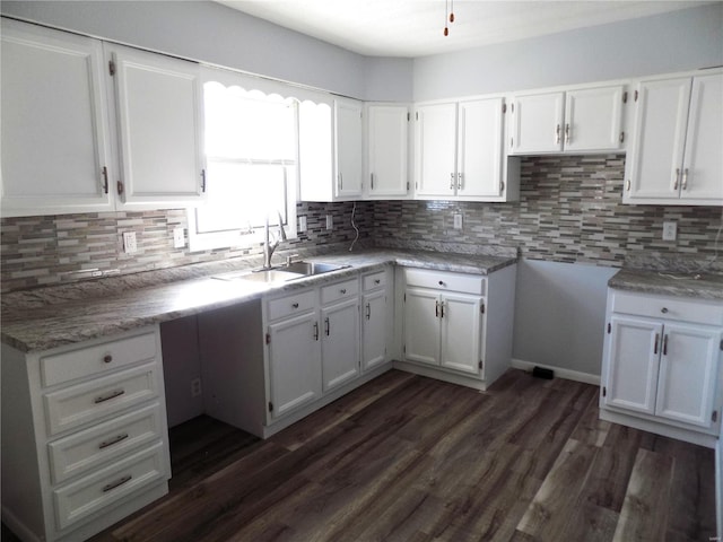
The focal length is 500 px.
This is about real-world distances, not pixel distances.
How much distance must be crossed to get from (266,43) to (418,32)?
3.22 ft

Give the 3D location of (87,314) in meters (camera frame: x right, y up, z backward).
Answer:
(-1.19, -0.19, -2.15)

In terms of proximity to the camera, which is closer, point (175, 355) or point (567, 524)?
point (567, 524)

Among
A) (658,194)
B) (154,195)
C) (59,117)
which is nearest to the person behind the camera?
(59,117)

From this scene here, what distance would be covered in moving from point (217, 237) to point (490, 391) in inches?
84.0

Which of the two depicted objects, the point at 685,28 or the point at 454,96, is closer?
the point at 685,28

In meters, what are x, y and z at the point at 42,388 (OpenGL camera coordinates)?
(-1.18, -0.44, -1.84)

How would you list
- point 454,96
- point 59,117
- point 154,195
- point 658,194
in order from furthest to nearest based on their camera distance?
point 454,96, point 658,194, point 154,195, point 59,117

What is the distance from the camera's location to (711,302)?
2598 mm

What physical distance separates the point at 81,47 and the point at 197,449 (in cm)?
206

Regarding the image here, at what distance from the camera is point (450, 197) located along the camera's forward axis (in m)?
3.74

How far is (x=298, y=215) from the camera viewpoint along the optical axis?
3.74 m

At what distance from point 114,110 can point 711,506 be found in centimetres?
326

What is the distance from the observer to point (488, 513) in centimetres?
223

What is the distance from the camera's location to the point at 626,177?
301 centimetres

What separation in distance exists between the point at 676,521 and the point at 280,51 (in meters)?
3.22

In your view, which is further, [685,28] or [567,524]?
[685,28]

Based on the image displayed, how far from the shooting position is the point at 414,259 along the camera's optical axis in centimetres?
367

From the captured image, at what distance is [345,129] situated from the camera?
364cm

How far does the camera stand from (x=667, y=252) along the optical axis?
3.20m

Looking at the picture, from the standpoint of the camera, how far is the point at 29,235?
7.43 ft

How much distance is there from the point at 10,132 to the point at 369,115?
8.01 feet

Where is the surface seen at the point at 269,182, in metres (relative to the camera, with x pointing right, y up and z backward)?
(-0.65, 0.62, -3.50)
